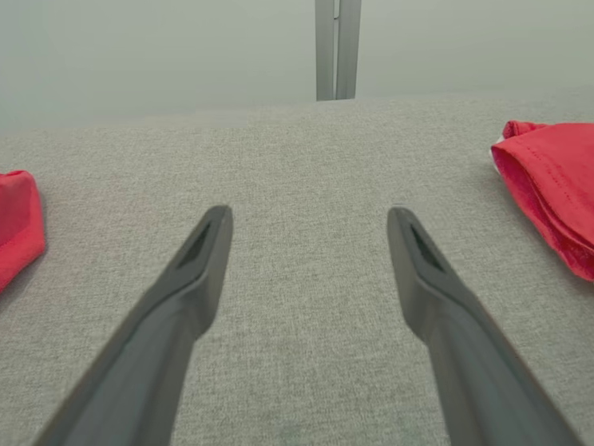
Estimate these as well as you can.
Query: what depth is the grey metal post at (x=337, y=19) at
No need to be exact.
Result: 65 cm
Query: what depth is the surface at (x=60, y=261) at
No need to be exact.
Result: 24 cm
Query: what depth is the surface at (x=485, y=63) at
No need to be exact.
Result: 73 cm
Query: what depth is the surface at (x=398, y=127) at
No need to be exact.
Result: 35 cm
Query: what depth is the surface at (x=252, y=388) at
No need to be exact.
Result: 18 cm
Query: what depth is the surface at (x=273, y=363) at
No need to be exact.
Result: 18 cm
